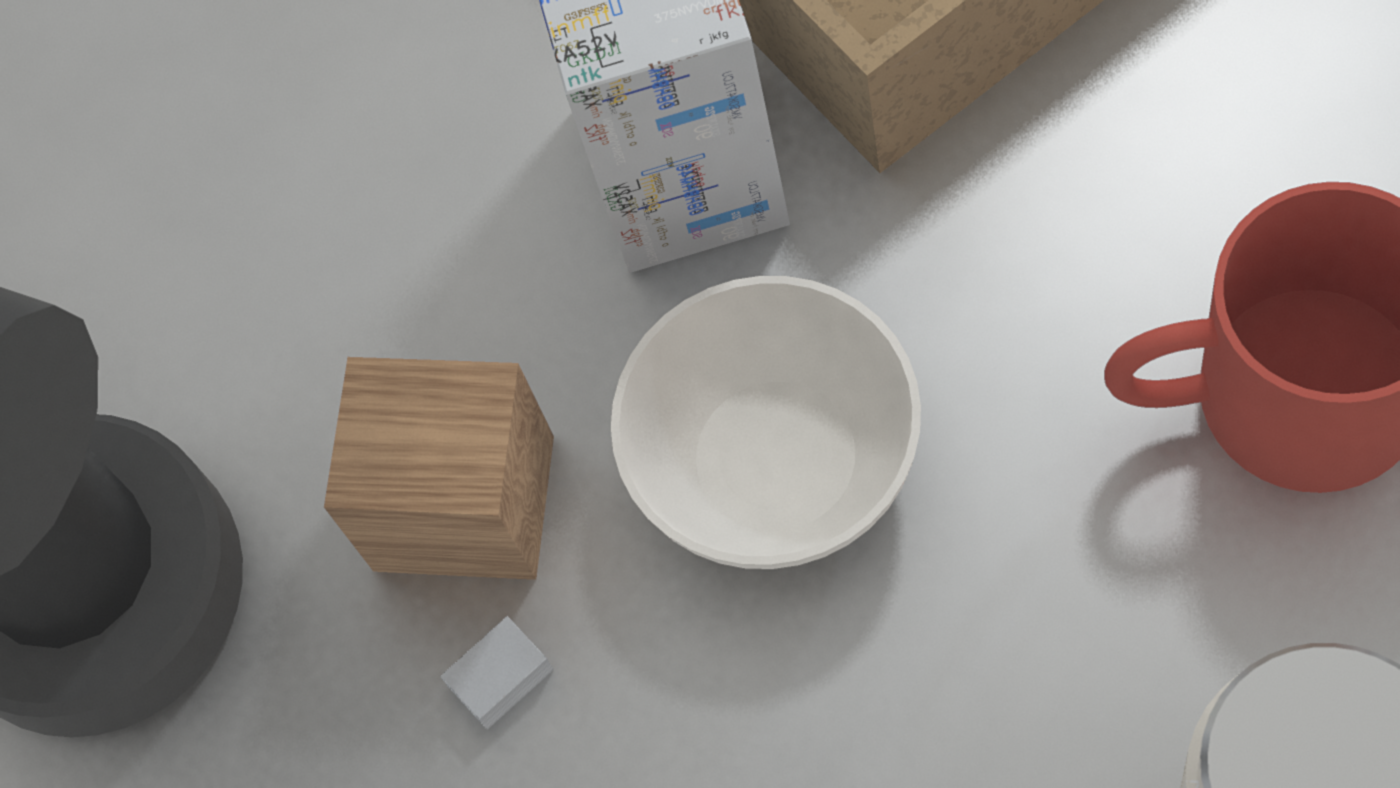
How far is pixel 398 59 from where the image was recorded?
1.000m

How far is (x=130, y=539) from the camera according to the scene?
0.872m

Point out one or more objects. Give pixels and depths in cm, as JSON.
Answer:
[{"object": "bowl", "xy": [766, 421], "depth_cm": 91.6}, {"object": "box", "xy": [669, 121], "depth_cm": 85.7}]

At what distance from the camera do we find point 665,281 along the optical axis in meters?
0.947

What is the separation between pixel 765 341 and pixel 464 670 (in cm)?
16.2

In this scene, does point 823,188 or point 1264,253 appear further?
point 823,188

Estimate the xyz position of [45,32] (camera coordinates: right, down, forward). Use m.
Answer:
(-0.269, -0.148, 1.026)

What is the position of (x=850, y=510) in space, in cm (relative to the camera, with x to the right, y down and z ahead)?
(5.4, 4.1, 89.1)

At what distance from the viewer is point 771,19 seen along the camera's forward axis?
94.0cm

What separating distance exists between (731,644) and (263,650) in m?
0.172

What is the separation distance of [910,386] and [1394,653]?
18.9cm

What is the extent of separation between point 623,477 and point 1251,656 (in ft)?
0.741

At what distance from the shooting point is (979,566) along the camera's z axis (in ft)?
2.914

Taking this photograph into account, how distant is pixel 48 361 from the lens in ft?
2.459

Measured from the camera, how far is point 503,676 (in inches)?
34.63

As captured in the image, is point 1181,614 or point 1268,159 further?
point 1268,159

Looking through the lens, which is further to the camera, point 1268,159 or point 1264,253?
point 1268,159

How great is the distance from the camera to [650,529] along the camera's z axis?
90.9 cm
